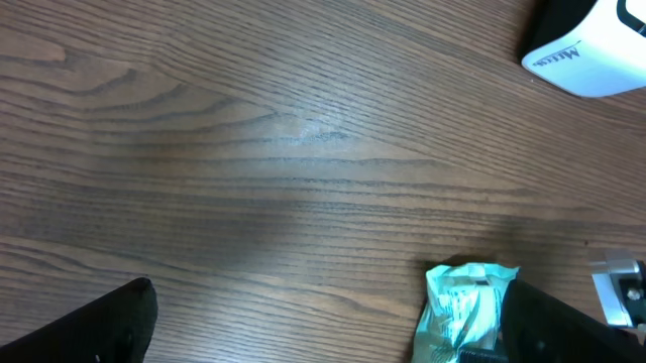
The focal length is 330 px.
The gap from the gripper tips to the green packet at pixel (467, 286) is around 19.8 centimetres.
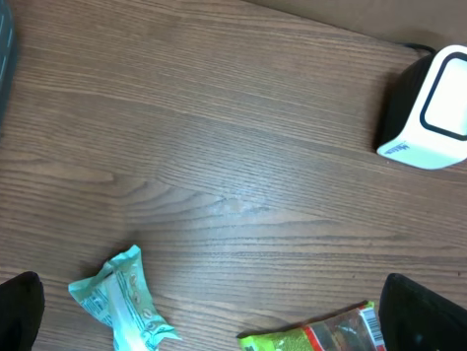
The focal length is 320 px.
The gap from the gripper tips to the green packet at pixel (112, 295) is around 25.0 centimetres.
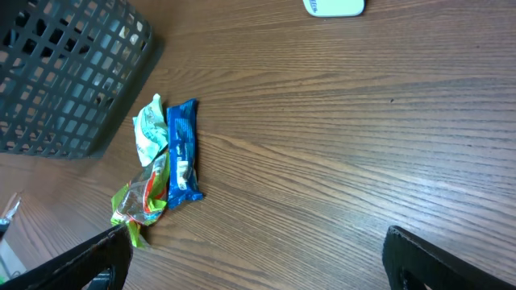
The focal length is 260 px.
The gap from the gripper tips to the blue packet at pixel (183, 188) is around 32.9 centimetres.
